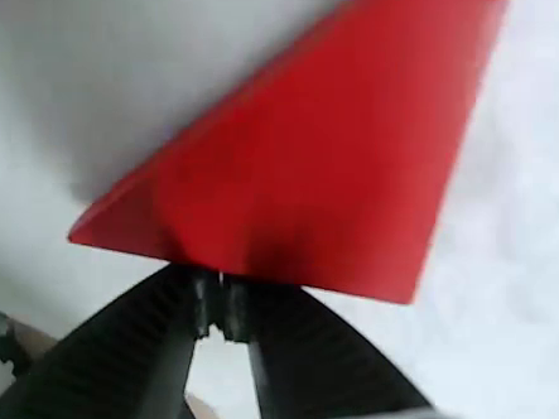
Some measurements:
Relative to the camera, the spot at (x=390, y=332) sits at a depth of 0.125 meters.
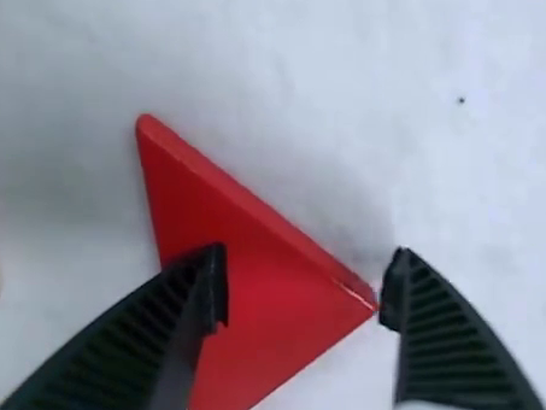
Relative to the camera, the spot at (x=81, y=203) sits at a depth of 0.127 meters.
